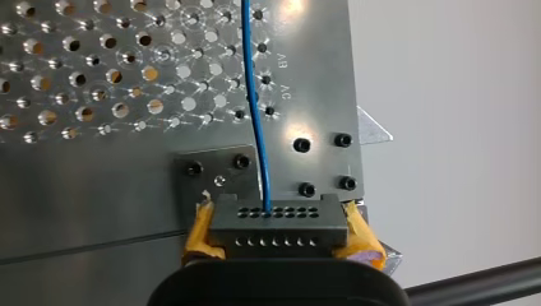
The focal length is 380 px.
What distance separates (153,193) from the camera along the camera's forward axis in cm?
23.8

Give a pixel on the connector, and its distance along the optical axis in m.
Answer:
(277, 221), 0.114 m

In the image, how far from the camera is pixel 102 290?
23.7 cm

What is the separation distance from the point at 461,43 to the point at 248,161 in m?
0.21

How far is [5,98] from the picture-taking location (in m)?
0.21

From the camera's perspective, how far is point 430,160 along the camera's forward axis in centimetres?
32.3

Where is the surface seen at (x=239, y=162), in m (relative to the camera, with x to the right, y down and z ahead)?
(-0.021, -0.001, 0.240)

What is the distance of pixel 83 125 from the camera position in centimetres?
22.6

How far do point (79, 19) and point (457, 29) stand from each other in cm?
27.6

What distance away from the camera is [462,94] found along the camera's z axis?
0.32 metres

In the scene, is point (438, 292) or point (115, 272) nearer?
point (115, 272)

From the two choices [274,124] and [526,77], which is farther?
[526,77]

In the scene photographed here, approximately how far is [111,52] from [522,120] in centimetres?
33.4

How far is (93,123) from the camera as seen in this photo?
0.23 m

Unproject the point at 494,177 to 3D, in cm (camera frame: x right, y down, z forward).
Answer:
(19.5, 1.2, 34.0)

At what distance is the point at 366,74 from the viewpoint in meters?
0.30

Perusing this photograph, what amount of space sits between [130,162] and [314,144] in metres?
0.12

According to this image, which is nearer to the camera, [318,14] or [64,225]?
[64,225]
